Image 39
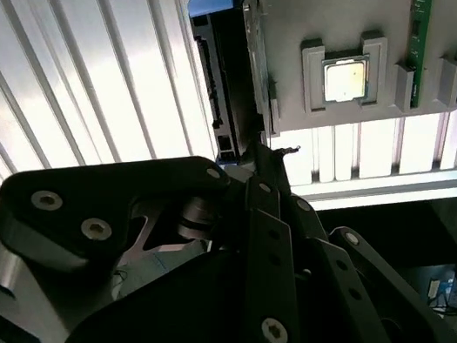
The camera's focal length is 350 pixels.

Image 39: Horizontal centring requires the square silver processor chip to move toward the left.
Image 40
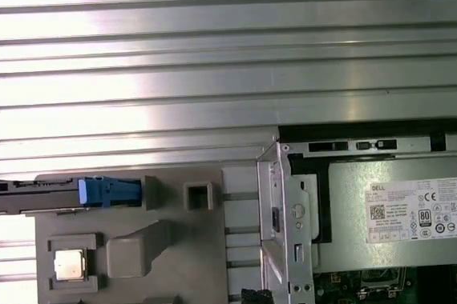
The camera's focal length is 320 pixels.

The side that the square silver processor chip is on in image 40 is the left.
